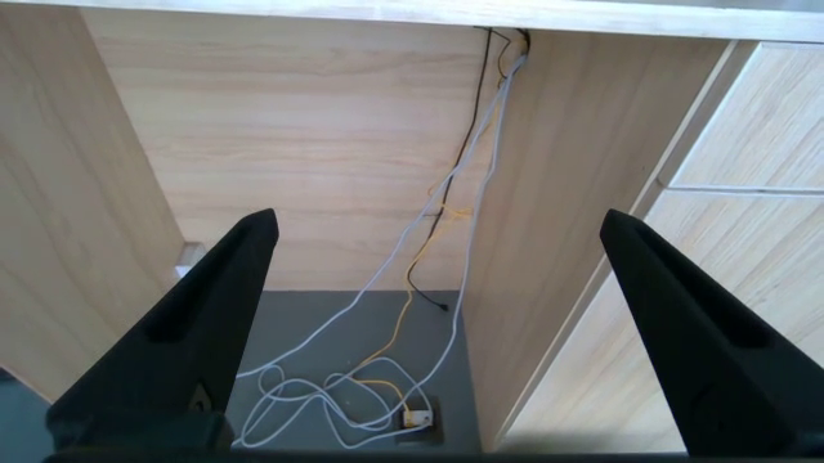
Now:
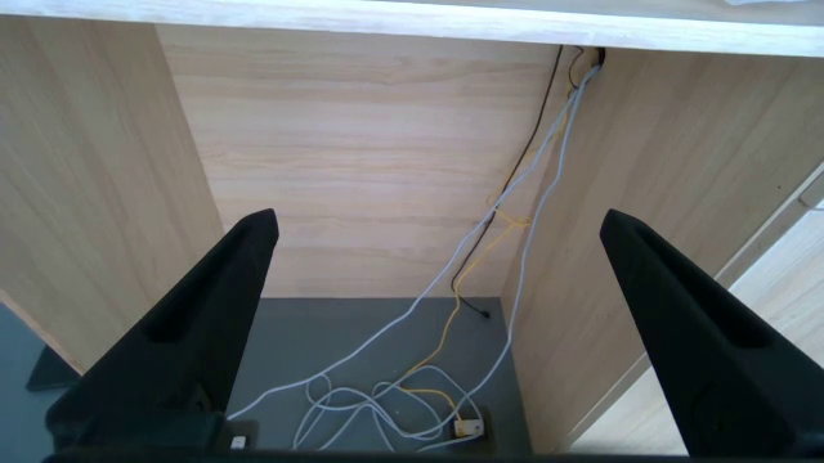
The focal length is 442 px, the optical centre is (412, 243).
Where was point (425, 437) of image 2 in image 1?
[373, 428]
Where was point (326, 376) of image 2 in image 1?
[278, 366]
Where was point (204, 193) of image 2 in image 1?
[149, 185]
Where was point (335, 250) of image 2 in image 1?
[289, 242]
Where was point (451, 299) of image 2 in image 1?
[405, 291]
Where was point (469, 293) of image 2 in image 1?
[425, 286]
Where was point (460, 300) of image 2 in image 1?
[414, 292]
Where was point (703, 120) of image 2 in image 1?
[596, 105]
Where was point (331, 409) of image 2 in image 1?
[282, 400]
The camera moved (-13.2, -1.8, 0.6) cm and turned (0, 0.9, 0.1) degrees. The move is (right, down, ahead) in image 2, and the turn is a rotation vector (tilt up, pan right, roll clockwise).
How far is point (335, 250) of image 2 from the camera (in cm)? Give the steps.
Match in image 1: (289, 242)
Lens distortion: small
Without the rotation = (289, 242) rotated by (0, -0.9, -0.1) degrees = (281, 242)
Parallax in x = 281 - 335 = -54 px
Pixels from centre = 281 - 412 = -131 px
Depth = (focal length * move right - pixels from centre * move ahead) / parallax = (442 * (-13.2) - (-131) * 0.6) / (-54) = (-5834.4 - (-78.6)) / (-54) = -5755.8 / (-54) = 106.6 cm
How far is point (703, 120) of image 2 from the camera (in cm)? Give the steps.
Match in image 1: (596, 105)
Lens distortion: small
Without the rotation = (596, 105) rotated by (0, -0.9, -0.1) degrees = (588, 106)
Parallax in x = 588 - 703 = -115 px
Pixels from centre = 588 - 412 = 176 px
Depth = (focal length * move right - pixels from centre * move ahead) / parallax = (442 * (-13.2) - 176 * 0.6) / (-115) = (-5834.4 - 105.6) / (-115) = -5940 / (-115) = 51.7 cm
